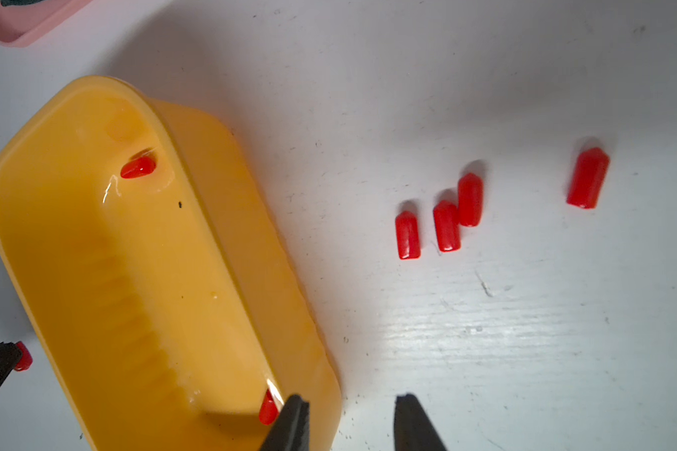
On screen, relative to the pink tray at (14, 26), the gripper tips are lower.
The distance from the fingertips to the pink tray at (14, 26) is 35.0 centimetres.
